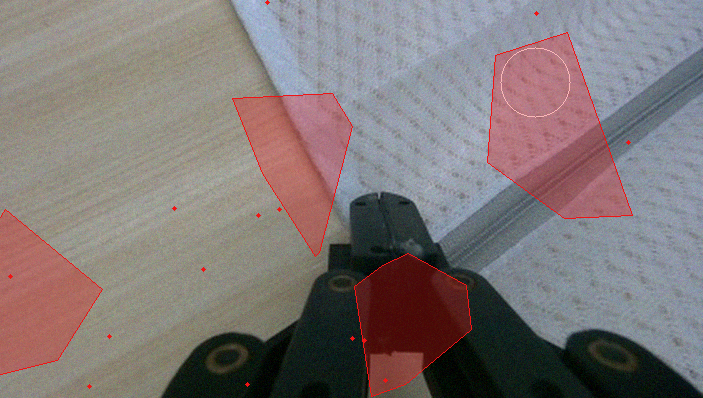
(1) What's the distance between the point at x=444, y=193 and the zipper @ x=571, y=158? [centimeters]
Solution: 5.0
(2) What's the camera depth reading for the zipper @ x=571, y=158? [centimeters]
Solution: 12.7
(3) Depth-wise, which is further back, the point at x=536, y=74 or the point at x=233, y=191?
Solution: point at x=536, y=74
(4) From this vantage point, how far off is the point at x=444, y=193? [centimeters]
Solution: 11.8
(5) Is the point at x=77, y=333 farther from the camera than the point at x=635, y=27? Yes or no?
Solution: no
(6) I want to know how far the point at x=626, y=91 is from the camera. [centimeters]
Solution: 13.4
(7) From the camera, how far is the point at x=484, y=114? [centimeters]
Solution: 12.5
